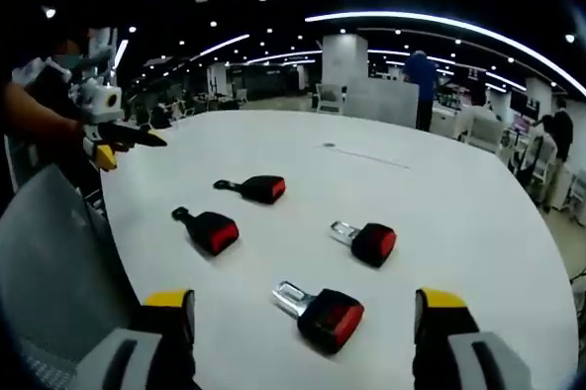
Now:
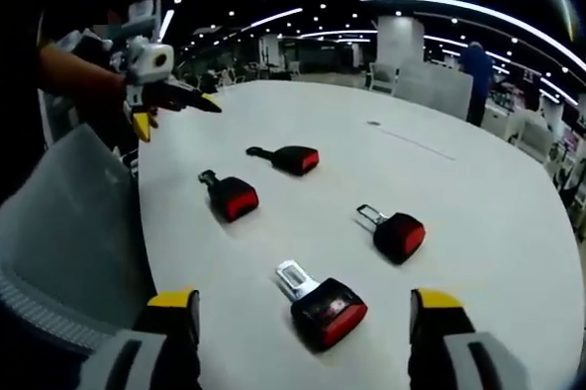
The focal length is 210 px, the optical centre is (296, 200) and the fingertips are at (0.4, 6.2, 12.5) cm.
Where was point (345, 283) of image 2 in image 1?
[340, 290]
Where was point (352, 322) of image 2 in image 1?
[354, 323]
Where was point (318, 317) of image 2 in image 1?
[326, 323]
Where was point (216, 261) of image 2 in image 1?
[210, 293]
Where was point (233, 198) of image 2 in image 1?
[214, 232]
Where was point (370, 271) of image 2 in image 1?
[354, 277]
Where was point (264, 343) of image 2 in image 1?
[280, 359]
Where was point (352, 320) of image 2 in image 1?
[354, 321]
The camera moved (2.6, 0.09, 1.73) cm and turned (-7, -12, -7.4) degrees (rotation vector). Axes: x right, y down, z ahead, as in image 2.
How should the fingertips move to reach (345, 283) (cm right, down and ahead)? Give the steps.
Match in image 1: (340, 290)
Lens distortion: too large to triangulate
Estimated depth ~ 18.3 cm
Right of the camera ~ 4.7 cm
Down from the camera ~ 7.9 cm
From the fingertips = (right, down, depth) - fingertips = (4.7, 7.9, 18.3) - (0.4, 6.2, 12.5) = (4.3, 1.7, 5.8) cm
Between the fingers? no
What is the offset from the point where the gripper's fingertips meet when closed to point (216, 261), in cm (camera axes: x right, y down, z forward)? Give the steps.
Match in image 1: (210, 293)
Lens distortion: too large to triangulate
Estimated depth ~ 20.6 cm
Right of the camera ~ -8.5 cm
Down from the camera ~ 6.6 cm
From the fingertips = (right, down, depth) - fingertips = (-8.5, 6.6, 20.6) - (0.4, 6.2, 12.5) = (-8.9, 0.4, 8.1) cm
Between the fingers? no
